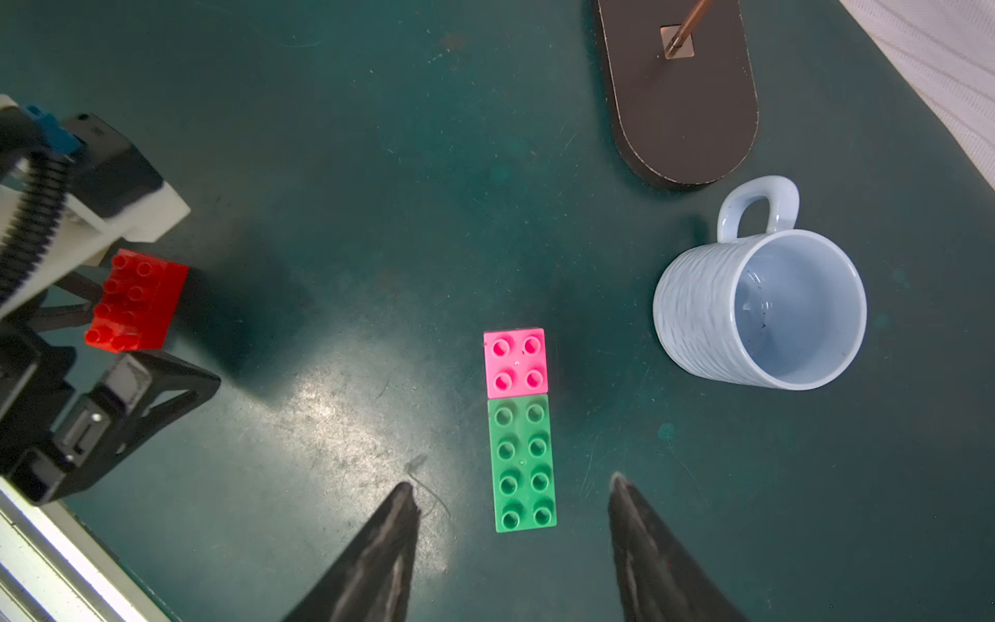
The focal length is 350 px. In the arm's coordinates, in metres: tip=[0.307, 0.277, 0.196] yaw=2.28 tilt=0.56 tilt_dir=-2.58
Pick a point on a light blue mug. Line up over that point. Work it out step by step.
Light blue mug: at (765, 312)
Spot straight below the gripper: (491, 430)
Error right in the image ≈ 0.233 m
Error up in the image ≈ 0.065 m
Image right, in the arm's axes = (cos(yaw), sin(yaw)) = (cos(2.28), sin(2.28)) = (-0.651, 0.759)
Image up, in the arm's axes = (-sin(yaw), cos(yaw)) = (-0.759, -0.651)
Move = error right · image right + error up · image up = 0.233 · (-0.651, 0.759) + 0.065 · (-0.759, -0.651) = (-0.201, 0.135) m
New position = tip + move = (0.307, 0.277) + (-0.201, 0.135) = (0.106, 0.412) m
Distance to move = √((-0.201)² + 0.135²) = 0.242 m
Lined up to begin with (within 0.02 m)? 0.242 ≥ 0.02, so no
